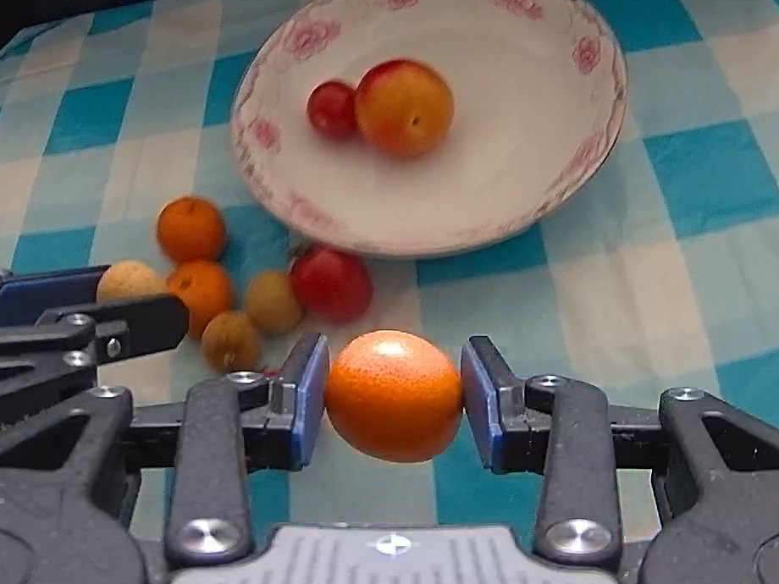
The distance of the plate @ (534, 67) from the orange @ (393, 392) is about 219 millimetres.
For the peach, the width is 44 millimetres.
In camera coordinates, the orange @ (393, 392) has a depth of 123 millimetres.
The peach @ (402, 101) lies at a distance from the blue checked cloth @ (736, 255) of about 156 millimetres.
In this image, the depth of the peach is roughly 267 millimetres.
